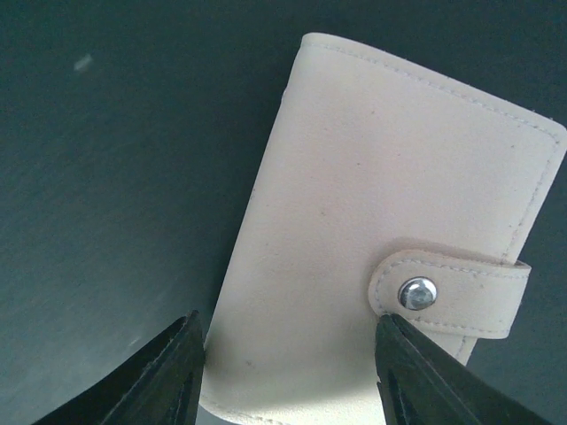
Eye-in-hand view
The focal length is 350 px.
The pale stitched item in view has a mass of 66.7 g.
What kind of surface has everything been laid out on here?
It is a plain, dark surface with a few faint pale marks.
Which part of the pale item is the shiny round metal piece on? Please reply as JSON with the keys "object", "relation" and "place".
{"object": "shiny round metal piece", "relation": "on", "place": "strap"}
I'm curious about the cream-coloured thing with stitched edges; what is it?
It looks like a small cover or holder, such as a wallet or notebook, with a snap-fastened strap.
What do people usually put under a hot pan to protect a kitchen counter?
A trivet or heatproof mat
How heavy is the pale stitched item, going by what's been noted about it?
Its mass is noted as 66.7 g.
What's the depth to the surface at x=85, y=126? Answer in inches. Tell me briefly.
Close to 3.9 inches.
